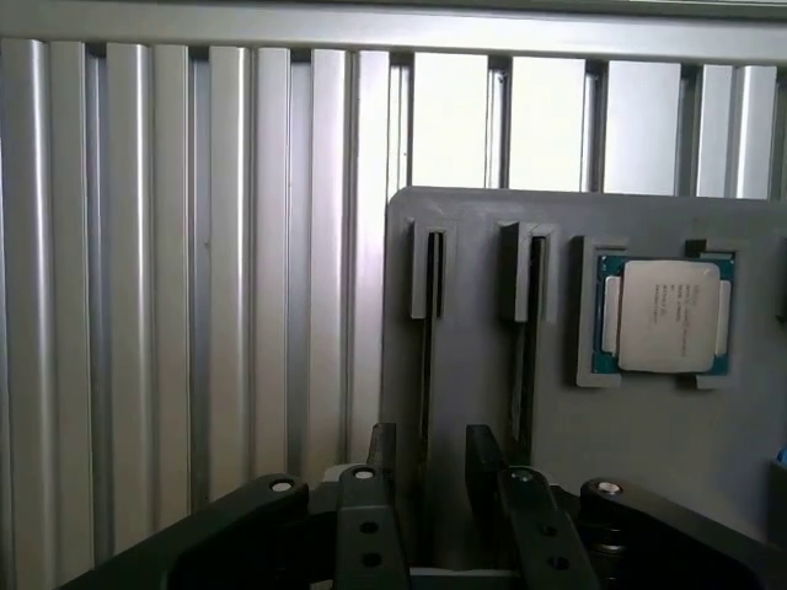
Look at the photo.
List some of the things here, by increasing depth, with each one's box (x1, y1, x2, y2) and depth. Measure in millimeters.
silver computer processor: [619, 261, 721, 374], 180 mm
gray plastic tray: [381, 188, 787, 568], 192 mm

